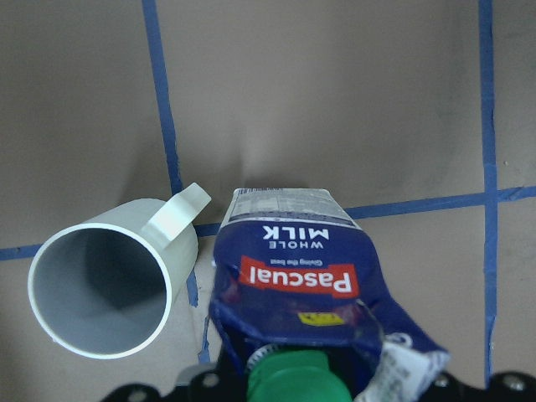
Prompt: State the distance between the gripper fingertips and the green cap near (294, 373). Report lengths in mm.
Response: My estimate: 47 mm.

